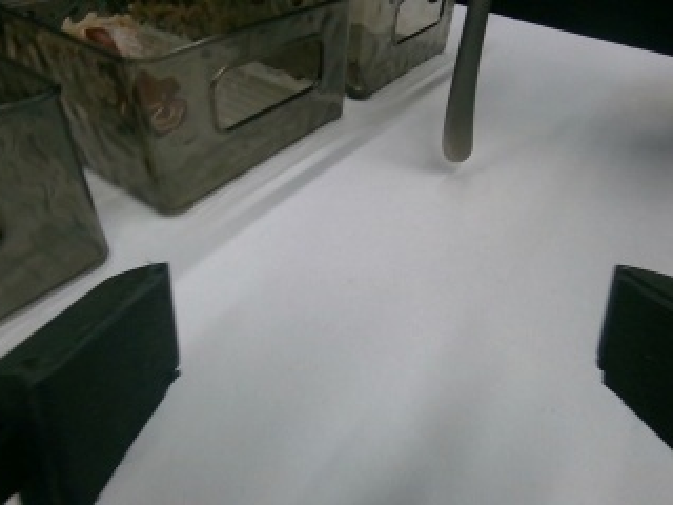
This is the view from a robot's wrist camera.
Where along the depth axis is the knife handle at column 463, row 85, counting from the camera?
Options: 111.9 cm | 51.2 cm | 10.7 cm | 23.4 cm
23.4 cm
Please compare the surface at column 238, row 125 and the surface at column 398, row 447 and say which is nearer to the camera.
Options: the surface at column 238, row 125 | the surface at column 398, row 447
the surface at column 398, row 447
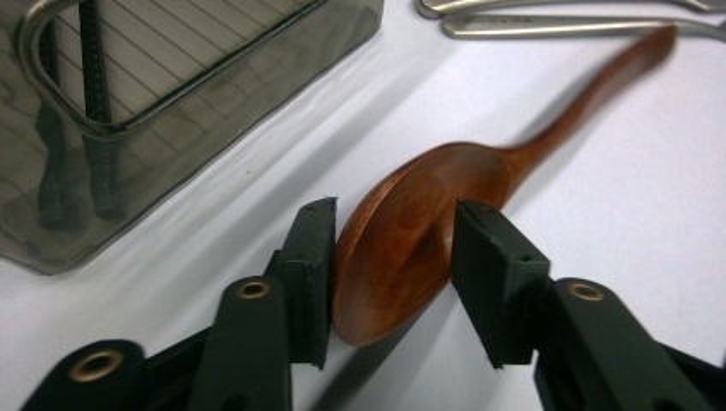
Where along the depth axis is the surface at column 153, row 173, counting from the camera?
Options: 10.3 cm | 19.3 cm
10.3 cm
Please compare the surface at column 235, row 91 and the wooden spoon at column 403, row 232 and say which is nearer to the camera.
Options: the wooden spoon at column 403, row 232 | the surface at column 235, row 91
the wooden spoon at column 403, row 232
